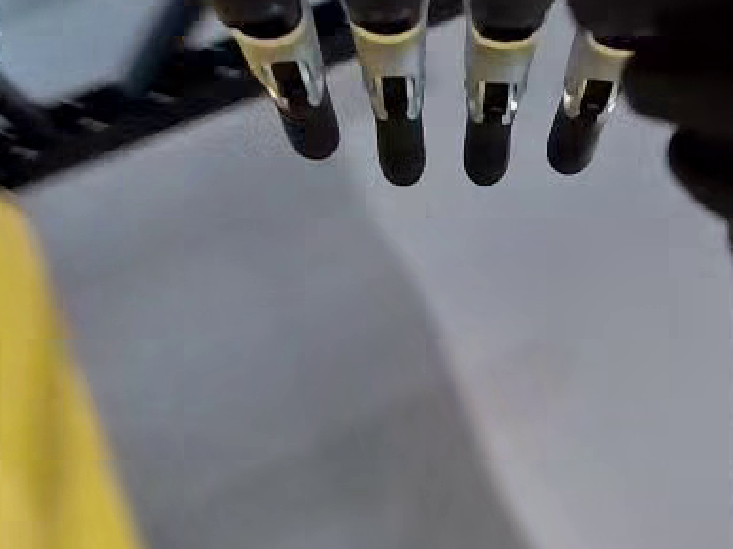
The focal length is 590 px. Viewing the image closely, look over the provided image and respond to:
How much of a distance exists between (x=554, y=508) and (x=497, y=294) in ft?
0.90

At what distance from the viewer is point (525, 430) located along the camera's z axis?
690mm

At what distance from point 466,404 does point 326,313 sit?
0.700 feet

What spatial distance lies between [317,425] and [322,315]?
14.0 centimetres

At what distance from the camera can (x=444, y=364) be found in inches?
28.63

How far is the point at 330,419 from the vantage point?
724 mm

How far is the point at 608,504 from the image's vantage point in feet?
2.14

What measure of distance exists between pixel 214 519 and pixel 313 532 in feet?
0.39

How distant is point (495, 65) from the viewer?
18.1 centimetres

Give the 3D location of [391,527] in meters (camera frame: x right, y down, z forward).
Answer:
(0.028, 0.300, 0.675)

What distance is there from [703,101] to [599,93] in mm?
115

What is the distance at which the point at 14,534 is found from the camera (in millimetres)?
304

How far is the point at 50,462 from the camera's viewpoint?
0.36 metres

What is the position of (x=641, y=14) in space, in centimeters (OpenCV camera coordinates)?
(3.5, -3.3, 7.5)

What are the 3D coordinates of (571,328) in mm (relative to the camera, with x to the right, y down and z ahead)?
(259, 67, 721)

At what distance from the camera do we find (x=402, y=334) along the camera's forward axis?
746 mm

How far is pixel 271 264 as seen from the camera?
0.80 meters

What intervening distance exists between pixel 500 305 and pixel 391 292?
0.467ft
